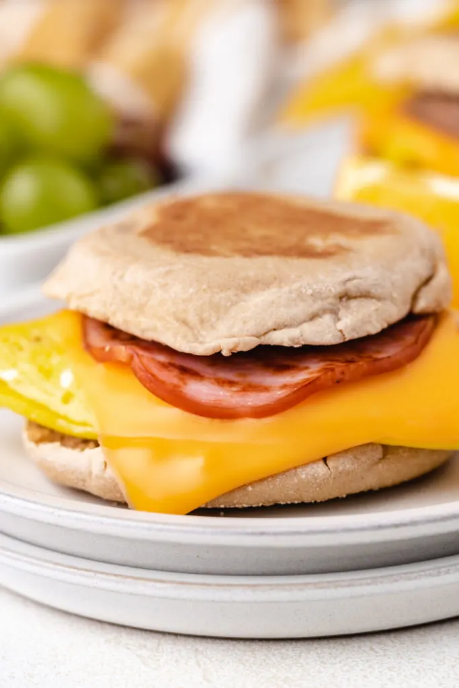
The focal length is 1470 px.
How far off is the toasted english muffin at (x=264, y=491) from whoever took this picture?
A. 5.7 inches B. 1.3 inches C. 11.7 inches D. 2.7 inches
C
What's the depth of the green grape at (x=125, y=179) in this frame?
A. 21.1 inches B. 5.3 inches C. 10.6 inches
A
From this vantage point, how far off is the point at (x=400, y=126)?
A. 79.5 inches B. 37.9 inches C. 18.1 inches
C
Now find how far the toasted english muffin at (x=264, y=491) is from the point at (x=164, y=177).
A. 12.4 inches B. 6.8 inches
A
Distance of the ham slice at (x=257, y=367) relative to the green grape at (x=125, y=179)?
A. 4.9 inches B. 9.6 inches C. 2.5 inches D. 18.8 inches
B
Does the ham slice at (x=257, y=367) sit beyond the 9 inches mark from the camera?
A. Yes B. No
A
